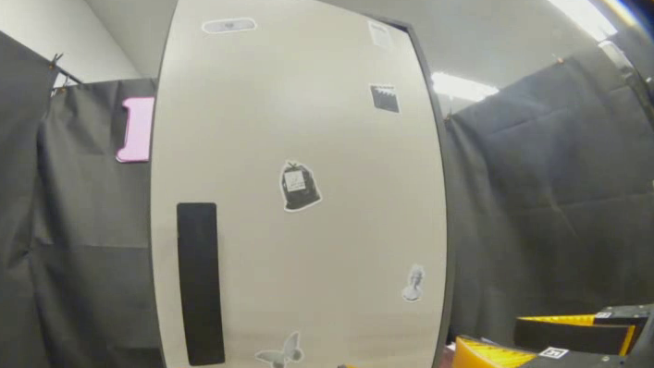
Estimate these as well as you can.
Need depth of the spot at 42,243 from the camera.
=> 614 mm
Which one is less deep in the scene, the spot at 99,33 or the spot at 107,214?
=> the spot at 107,214
Which would the camera see as farther away: the spot at 294,74 or the spot at 142,135?
=> the spot at 142,135
The spot at 88,234 is how far from the camera?
=> 713 mm
